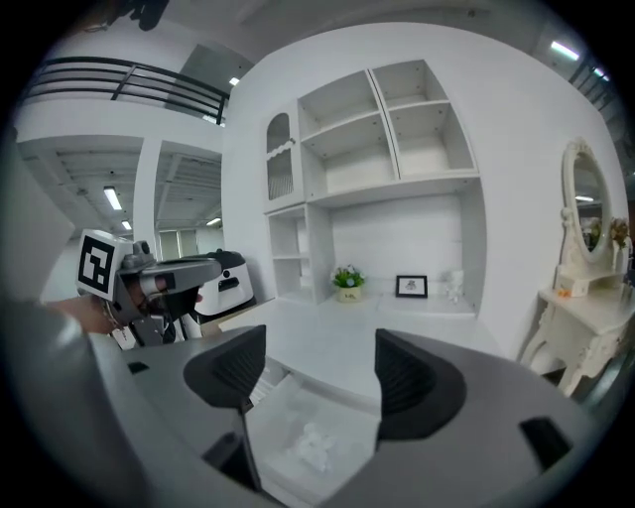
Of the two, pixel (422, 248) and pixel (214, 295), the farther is pixel (214, 295).
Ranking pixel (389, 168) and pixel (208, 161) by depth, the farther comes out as pixel (208, 161).
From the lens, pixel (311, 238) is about 698 millimetres away.
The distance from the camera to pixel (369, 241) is 788 millimetres.
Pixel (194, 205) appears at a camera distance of 3408 millimetres.
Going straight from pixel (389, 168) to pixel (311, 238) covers 553 millimetres.
